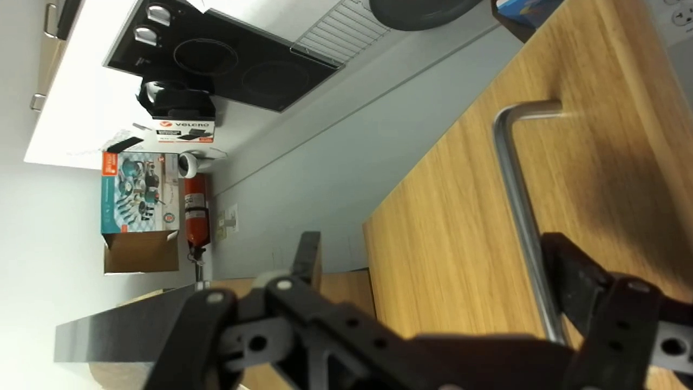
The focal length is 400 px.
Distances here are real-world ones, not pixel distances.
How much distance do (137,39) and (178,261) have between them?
0.87m

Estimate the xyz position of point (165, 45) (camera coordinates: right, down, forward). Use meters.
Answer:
(-0.400, -0.330, 0.873)

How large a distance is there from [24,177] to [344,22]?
1.23 metres

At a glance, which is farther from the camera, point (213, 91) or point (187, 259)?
point (187, 259)

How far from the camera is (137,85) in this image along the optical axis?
100.2 centimetres

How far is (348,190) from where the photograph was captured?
1.12m

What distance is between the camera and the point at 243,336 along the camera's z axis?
0.11 m

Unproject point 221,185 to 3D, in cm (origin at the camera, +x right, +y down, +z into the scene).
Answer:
(-50.4, -4.0, 158.3)

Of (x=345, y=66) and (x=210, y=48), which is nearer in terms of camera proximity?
(x=210, y=48)

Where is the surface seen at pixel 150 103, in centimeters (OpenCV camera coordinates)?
(-51.0, -23.8, 102.7)

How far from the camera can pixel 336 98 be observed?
114.3 centimetres

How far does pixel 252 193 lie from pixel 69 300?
68.0 cm

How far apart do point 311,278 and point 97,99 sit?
3.759ft

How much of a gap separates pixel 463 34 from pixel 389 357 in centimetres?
91.9

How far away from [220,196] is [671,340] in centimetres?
159.6

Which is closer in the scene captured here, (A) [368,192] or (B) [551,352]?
(B) [551,352]

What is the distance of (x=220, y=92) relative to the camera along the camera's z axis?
42.93 inches

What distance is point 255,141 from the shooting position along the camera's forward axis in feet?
4.64

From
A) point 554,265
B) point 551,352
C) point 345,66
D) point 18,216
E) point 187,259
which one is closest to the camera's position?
point 551,352

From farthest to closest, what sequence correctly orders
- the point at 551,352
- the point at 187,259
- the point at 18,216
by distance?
the point at 187,259 > the point at 18,216 > the point at 551,352

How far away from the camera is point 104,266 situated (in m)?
1.30

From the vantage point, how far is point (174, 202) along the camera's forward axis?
1.37 meters

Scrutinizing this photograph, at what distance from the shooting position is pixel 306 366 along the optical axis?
0.335 ft
